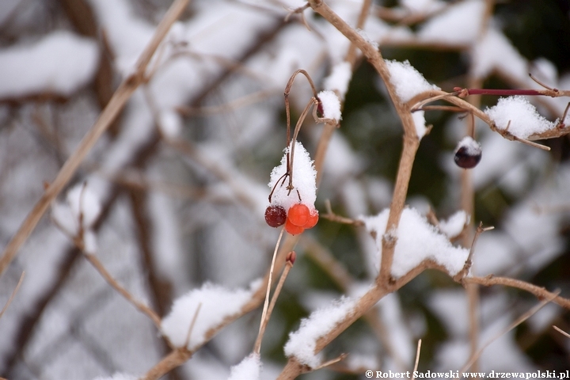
the bare twig seen at (267, 291) depth from viewpoint - 0.18 m
camera range to the berry pair - 0.19 m
point (385, 271) z-depth - 0.19 m
spatial distance the berry pair seen at (291, 218) to the bare twig seen at (267, 291) - 0.03 m
further back: point (213, 323) or point (403, 105) - Point (213, 323)
the clump of snow seen at (416, 243) camera depth - 0.20 m
